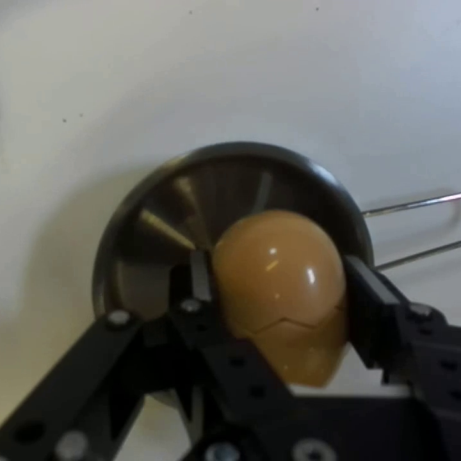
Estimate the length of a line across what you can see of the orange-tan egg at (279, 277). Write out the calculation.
Actual size ≈ 5.6 cm
Edges: (266, 211), (302, 383)
Size in the image = √((302 − 266)² + (383 − 211)²) = 176 px
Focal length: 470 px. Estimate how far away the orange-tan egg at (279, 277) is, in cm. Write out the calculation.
Distance = focal length × actual size / size in the image = 470 × 5.6 / 176 = 15.0 cm
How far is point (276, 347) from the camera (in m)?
0.144
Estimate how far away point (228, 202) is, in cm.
17.8
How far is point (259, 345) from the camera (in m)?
0.145
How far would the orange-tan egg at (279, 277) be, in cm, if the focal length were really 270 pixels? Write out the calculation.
Distance = focal length × actual size / size in the image = 270 × 5.6 / 176 = 8.6 cm
